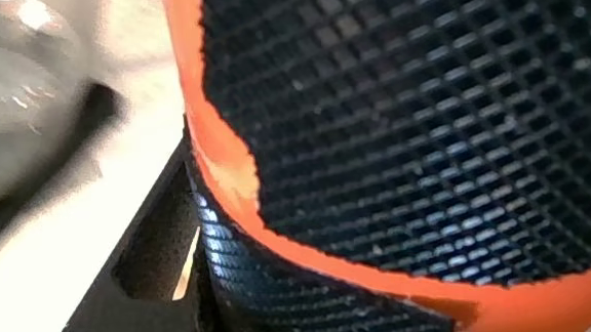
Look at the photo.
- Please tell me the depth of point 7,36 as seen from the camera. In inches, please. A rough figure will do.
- 7 inches
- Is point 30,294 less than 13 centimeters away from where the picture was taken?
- no
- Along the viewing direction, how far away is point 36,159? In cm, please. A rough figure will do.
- 19 centimeters
